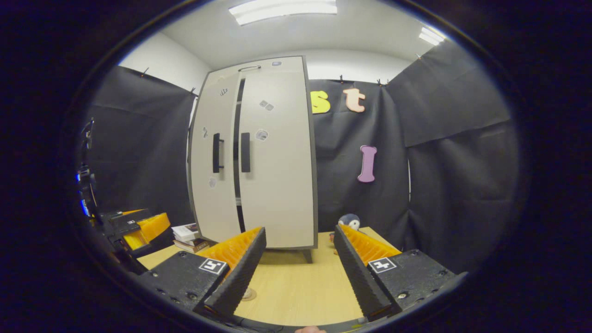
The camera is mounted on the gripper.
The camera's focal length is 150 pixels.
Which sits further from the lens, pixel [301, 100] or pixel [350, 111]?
pixel [350, 111]
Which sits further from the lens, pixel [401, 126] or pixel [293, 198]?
pixel [401, 126]
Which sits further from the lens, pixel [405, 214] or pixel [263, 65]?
pixel [405, 214]
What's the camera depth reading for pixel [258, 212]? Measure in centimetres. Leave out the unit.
49
